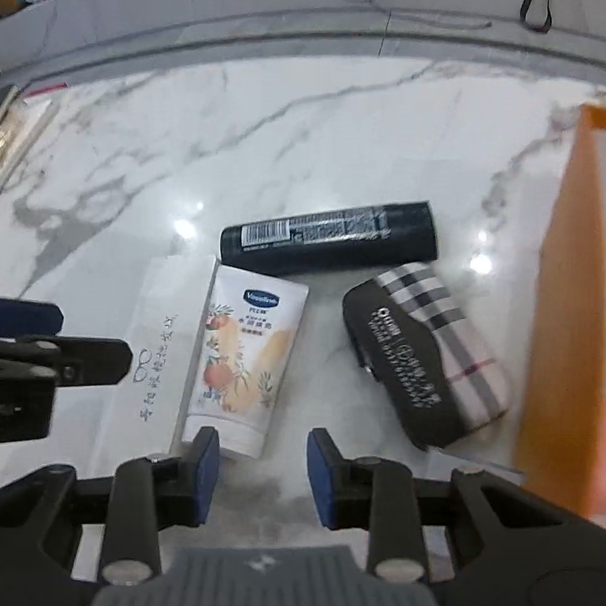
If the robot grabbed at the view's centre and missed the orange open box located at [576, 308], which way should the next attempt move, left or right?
Right.
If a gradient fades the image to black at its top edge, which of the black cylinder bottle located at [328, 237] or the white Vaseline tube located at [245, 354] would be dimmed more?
The black cylinder bottle.
